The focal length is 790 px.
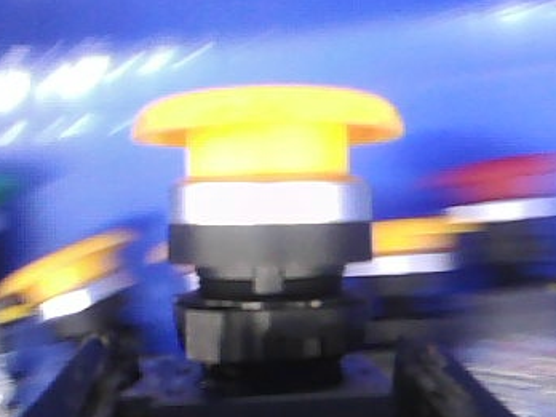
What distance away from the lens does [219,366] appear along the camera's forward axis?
102mm

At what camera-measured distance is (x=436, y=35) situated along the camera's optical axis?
259 millimetres

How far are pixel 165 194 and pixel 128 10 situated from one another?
0.06 metres

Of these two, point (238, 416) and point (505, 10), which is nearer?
point (238, 416)

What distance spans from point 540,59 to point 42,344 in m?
0.18

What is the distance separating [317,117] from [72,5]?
0.612 ft

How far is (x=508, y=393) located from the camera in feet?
0.72

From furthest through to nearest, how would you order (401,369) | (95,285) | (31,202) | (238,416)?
(31,202) > (95,285) > (401,369) > (238,416)

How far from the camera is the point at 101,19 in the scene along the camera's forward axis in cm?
25.9

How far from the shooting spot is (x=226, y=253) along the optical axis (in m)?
0.10

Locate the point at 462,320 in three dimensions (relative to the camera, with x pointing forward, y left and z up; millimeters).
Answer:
(226, -53, -32)

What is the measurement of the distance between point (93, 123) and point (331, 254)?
171 mm

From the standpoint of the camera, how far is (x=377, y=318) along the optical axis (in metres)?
0.22

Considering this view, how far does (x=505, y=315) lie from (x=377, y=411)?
0.454ft

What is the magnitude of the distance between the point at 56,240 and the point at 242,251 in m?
0.16

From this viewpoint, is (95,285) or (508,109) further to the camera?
(508,109)

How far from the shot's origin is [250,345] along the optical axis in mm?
98

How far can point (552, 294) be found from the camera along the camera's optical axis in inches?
8.72

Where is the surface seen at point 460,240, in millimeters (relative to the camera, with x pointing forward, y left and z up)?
(228, -53, -9)

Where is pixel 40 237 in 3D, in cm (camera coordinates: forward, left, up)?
(24.8, 7.5, -0.9)

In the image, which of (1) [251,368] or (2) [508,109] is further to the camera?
(2) [508,109]

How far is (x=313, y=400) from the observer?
9.3 centimetres

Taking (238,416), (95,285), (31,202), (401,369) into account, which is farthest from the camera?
(31,202)
